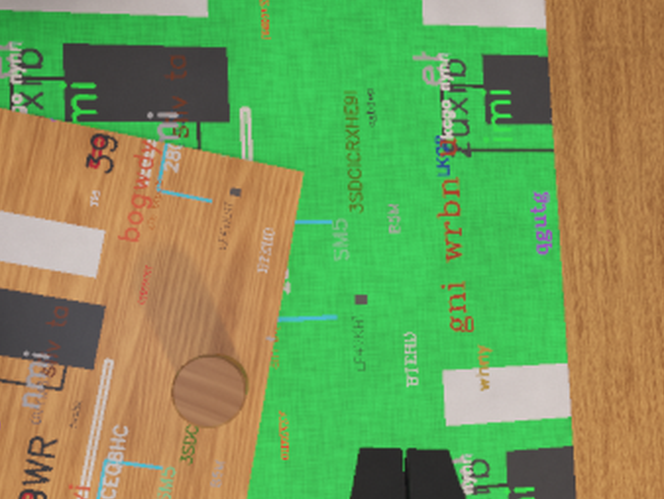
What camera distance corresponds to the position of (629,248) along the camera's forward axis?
134.5 centimetres

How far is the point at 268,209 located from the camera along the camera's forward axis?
1.218 ft

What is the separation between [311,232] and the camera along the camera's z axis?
14.75 inches

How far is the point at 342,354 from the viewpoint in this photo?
365 millimetres

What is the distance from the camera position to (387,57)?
0.398 m

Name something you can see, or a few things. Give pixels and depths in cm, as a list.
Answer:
- cylinder (209,389): 29.3 cm

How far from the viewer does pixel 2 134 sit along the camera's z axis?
361 mm

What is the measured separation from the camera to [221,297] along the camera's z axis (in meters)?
0.360
